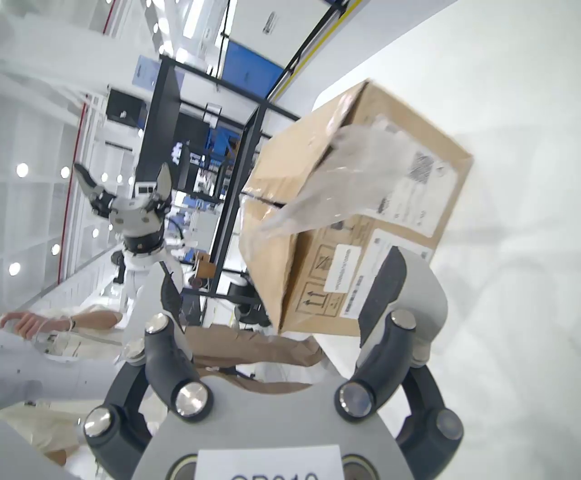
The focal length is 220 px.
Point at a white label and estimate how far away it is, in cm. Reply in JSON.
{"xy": [346, 257], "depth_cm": 21.3}
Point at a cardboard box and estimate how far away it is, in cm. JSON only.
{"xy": [313, 279], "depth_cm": 20.9}
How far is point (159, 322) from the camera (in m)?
0.079
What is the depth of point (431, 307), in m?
0.075
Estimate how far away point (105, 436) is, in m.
0.055
